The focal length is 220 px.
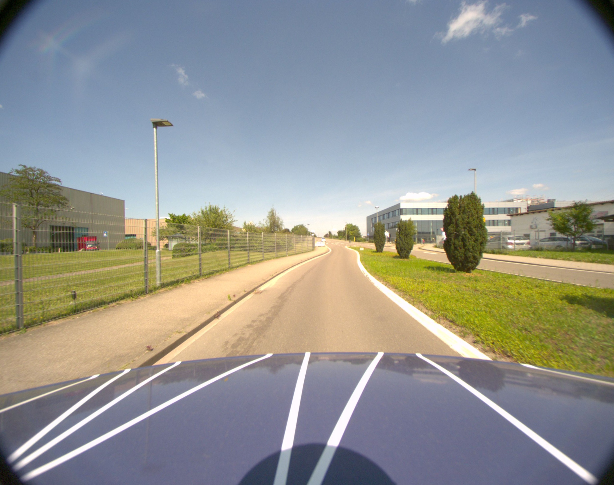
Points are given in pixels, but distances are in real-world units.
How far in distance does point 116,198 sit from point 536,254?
7123cm

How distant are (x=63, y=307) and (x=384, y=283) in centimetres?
892

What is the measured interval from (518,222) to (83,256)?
63.8 metres

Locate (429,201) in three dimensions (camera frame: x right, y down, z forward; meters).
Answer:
(43.72, -15.65, 77.87)

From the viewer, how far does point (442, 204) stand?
76.5 meters

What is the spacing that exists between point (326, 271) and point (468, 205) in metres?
7.35

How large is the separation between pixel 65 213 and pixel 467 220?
60.2 meters

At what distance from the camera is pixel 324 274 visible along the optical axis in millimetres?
11204

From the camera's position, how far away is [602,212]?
95.8ft

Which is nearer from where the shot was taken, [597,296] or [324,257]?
[597,296]

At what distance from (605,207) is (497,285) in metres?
40.4

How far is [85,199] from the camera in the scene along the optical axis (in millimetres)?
43520

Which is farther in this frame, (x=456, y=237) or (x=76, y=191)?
(x=76, y=191)

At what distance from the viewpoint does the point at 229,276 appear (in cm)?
982

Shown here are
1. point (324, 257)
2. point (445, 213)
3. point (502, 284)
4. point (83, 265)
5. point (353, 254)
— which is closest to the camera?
point (502, 284)

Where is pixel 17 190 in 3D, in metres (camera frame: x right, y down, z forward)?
(-44.91, -8.41, 33.32)

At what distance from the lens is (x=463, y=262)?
8.31 m

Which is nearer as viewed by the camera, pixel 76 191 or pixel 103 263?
pixel 103 263

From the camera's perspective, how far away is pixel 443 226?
911 centimetres

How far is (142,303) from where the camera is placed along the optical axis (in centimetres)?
566

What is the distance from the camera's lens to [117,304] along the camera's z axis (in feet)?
17.0

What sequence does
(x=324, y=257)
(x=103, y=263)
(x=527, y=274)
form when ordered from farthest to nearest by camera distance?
(x=324, y=257)
(x=103, y=263)
(x=527, y=274)

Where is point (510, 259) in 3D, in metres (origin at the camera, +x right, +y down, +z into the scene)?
(14.01, 1.03, 14.92)
